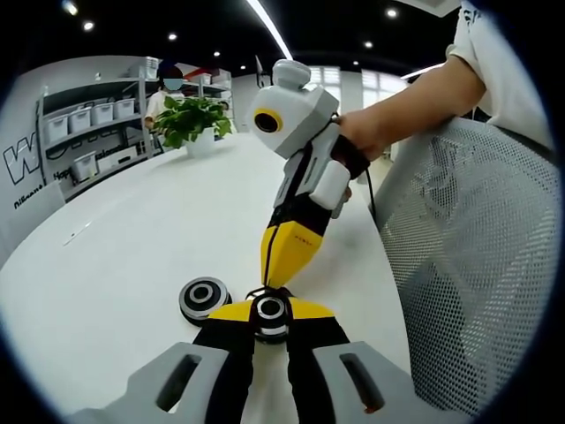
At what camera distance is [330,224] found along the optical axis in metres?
0.248

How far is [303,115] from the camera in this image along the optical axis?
0.448ft

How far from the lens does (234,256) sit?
0.653ft

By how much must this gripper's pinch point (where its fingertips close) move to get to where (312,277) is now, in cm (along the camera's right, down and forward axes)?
(2.9, 0.1, 5.4)

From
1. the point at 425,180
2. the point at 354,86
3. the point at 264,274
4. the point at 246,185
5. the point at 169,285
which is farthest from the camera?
the point at 354,86

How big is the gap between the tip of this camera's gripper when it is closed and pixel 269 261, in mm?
31

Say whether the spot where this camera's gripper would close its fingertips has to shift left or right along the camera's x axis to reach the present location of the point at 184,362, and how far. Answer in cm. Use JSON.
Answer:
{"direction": "left", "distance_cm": 3.7}

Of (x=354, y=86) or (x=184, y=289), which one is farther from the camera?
(x=354, y=86)

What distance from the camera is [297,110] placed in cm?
13.5

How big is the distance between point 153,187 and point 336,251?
0.495 metres

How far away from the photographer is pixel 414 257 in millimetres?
175

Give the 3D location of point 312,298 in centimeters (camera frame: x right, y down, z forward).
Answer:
(2.9, 7.1, 14.9)

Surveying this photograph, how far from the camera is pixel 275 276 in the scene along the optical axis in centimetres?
12.2

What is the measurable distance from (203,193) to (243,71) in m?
5.989

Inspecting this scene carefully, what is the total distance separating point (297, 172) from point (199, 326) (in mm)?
159

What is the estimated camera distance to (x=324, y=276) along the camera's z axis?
17.1cm

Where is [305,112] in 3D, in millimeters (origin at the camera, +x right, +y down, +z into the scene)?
(21, -84, 134)

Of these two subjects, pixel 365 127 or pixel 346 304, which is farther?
pixel 365 127

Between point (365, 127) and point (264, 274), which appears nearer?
point (264, 274)

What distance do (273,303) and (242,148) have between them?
831 mm

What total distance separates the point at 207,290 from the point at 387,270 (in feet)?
0.575

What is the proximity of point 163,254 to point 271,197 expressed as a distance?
204 mm

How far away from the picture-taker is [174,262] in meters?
0.188

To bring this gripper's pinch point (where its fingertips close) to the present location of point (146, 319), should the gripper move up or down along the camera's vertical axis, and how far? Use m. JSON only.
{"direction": "down", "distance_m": 0.036}

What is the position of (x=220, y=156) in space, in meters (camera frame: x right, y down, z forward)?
(-0.237, -0.238, 0.704)

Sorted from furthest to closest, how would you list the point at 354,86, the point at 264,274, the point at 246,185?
the point at 354,86 → the point at 246,185 → the point at 264,274

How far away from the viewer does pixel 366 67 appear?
3.884 meters
